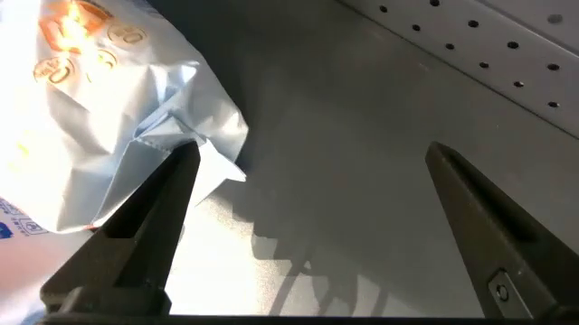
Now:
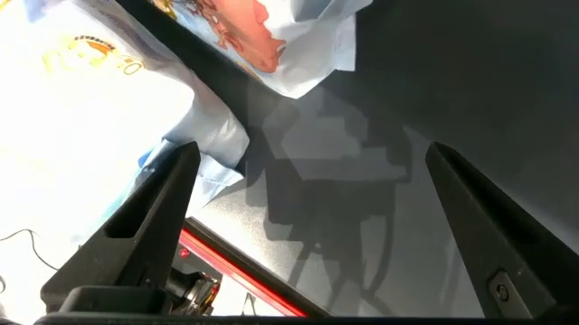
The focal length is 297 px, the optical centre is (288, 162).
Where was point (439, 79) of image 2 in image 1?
[337, 190]
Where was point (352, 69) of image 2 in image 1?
[241, 180]
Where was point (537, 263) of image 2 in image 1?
on the gripper
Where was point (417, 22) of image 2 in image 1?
[312, 126]
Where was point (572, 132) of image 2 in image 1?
hidden
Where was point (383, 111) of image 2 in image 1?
[276, 227]
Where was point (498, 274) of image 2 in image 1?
on the gripper
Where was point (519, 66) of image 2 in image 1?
[422, 175]
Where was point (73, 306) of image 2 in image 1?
on the gripper
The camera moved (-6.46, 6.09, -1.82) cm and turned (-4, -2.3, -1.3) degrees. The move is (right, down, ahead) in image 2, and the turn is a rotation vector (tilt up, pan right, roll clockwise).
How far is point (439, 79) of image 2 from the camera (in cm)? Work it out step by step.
Match in image 1: (337, 190)
Lens distortion: small
Corrected for the turn = (337, 190) rotated by (4, 2.3, 1.3) degrees = (349, 171)
Shift in y = 171 - 79 = 92 px
Pixels from centre = 171 - 162 = 9 px
Depth = (focal length * move down - pixels from centre * move ahead) / shift = (297 * 6.09 - 9 * (-1.82)) / 92 = (1808.73 - (-16.38)) / 92 = 1825.11 / 92 = 19.8 cm
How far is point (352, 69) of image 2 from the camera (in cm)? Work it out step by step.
Match in image 1: (241, 180)
Lens distortion: small
Corrected for the turn = (241, 180) rotated by (4, 2.3, 1.3) degrees = (253, 158)
Shift in x = 253 - 352 = -99 px
Pixels from centre = 253 - 288 = -35 px
Depth = (focal length * move right - pixels from centre * move ahead) / shift = (297 * (-6.46) - (-35) * (-1.82)) / (-99) = (-1918.62 - 63.7) / (-99) = -1982.32 / (-99) = 20.0 cm
